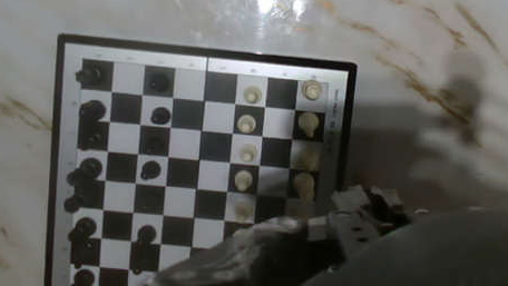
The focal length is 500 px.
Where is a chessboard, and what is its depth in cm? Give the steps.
Location: (199, 131)
Edge pixels: (51, 159), (342, 179)
Size in the image = sqrt((342 - 51)^2 + (179 - 159)^2) = 292 px
Real size: about 21.7 cm
Distance = focal length * real size / size in the image = 500 * 21.7 / 292 = 37.2 cm
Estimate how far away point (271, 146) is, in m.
0.375
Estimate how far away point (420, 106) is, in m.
0.386
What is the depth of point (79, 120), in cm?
37.3
